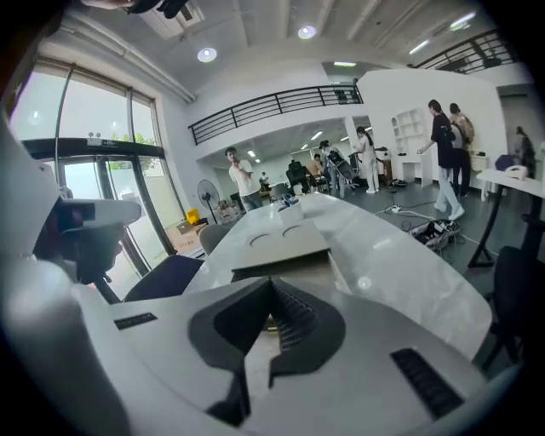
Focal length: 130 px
Q: how far point (256, 169) from the box @ (277, 241)
A: 705 centimetres
Q: Quick one: depth of point (213, 278)?
A: 34 centimetres
Q: is the camera less than 20 centimetres away from the box @ (277, 241)
Write 1 for yes and 0 for no.
A: 0
Q: What distance separates point (197, 241) from the camera?
A: 224 centimetres
Q: Would you say point (354, 117) lies more than 200 centimetres from where the camera is? Write 1 for yes and 0 for no.
A: 1
